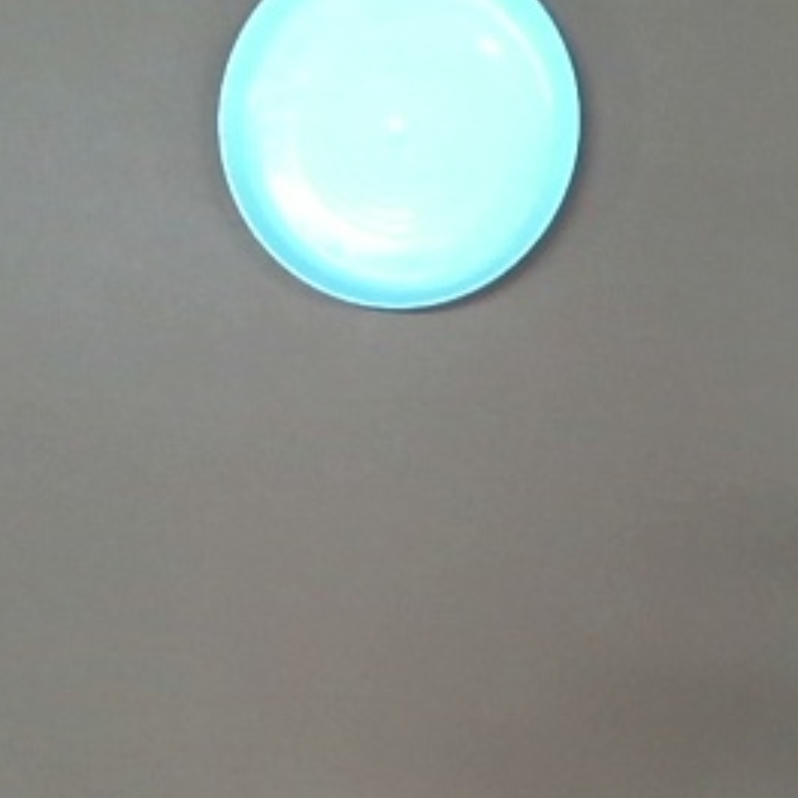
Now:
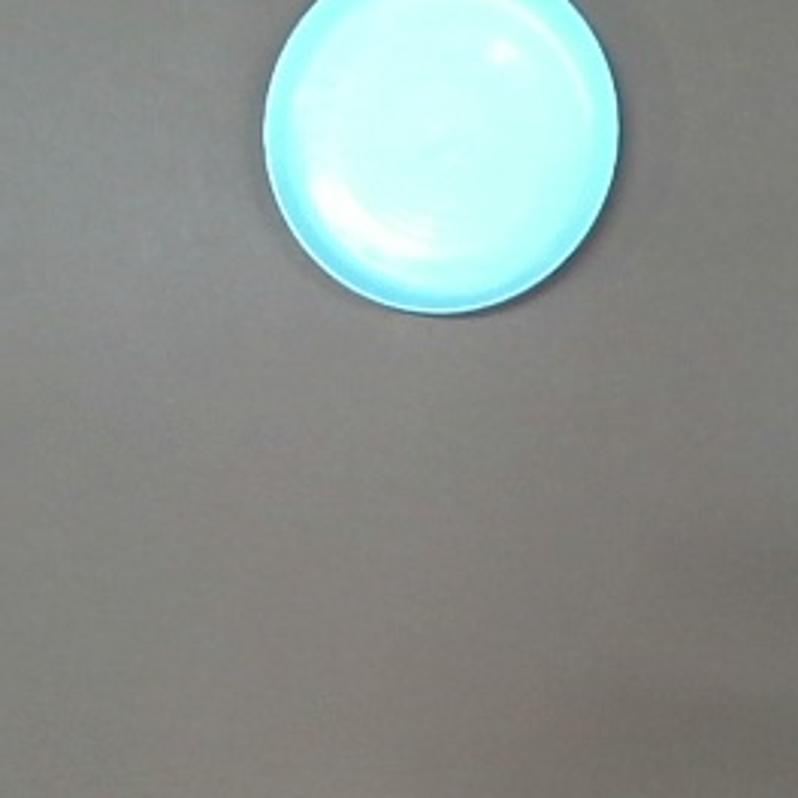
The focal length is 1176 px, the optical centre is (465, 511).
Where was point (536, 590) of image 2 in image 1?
[513, 587]
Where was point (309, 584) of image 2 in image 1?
[283, 588]
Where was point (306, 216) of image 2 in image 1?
[265, 213]
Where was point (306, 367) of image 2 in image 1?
[272, 368]
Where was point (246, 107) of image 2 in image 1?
[200, 105]
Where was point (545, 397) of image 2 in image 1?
[515, 391]
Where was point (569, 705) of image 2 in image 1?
[551, 703]
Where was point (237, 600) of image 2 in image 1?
[210, 606]
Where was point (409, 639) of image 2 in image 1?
[386, 640]
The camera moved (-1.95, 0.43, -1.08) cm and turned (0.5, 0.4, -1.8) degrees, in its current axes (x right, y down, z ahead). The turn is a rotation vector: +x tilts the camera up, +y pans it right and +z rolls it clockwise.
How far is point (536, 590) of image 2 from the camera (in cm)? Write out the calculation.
Same point in image 1: (513, 587)
Lens distortion: small
Without the rotation = (513, 587) rotated by (-0.5, -0.4, 1.8) degrees = (502, 599)
Disparity in x = 502 - 536 = -34 px
Pixels from centre = 502 - 465 = 37 px
Depth = (focal length * move right - pixels from centre * move ahead) / disparity = (1176 * (-1.95) - 37 * (-1.08)) / (-34) = (-2293.2 - (-39.96)) / (-34) = -2253.24 / (-34) = 66.3 cm
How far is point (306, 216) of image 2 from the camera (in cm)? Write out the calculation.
Same point in image 1: (265, 213)
Lens distortion: small
Without the rotation = (265, 213) rotated by (-0.5, -0.4, 1.8) degrees = (266, 217)
Disparity in x = 266 - 306 = -40 px
Pixels from centre = 266 - 465 = -199 px
Depth = (focal length * move right - pixels from centre * move ahead) / disparity = (1176 * (-1.95) - (-199) * (-1.08)) / (-40) = (-2293.2 - 214.92) / (-40) = -2508.12 / (-40) = 62.7 cm
